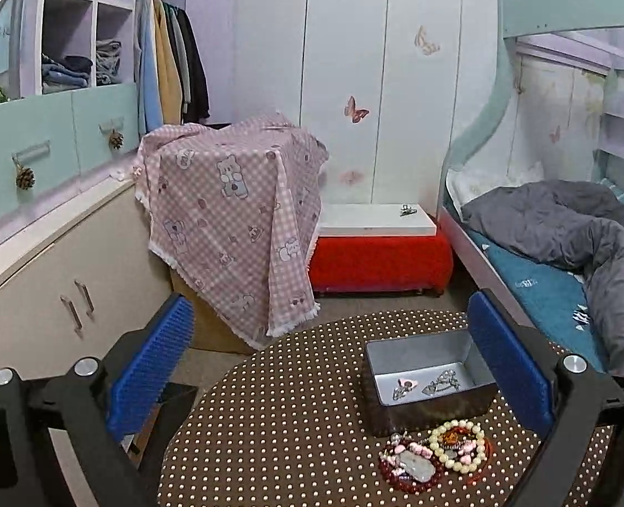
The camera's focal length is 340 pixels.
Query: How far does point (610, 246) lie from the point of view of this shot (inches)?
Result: Somewhere near 32.2in.
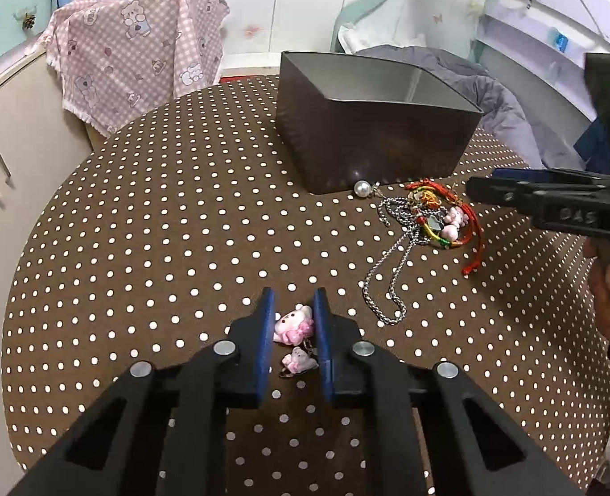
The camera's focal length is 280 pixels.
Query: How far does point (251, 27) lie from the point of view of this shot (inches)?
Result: Somewhere near 44.5in.
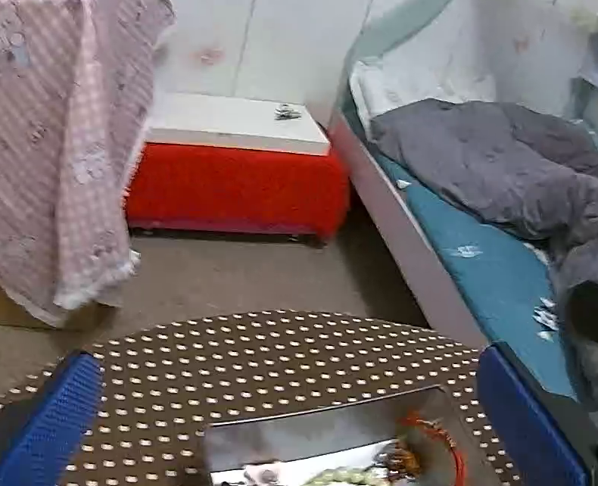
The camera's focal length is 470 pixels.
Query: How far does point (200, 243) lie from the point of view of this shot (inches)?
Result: Somewhere near 58.9in.
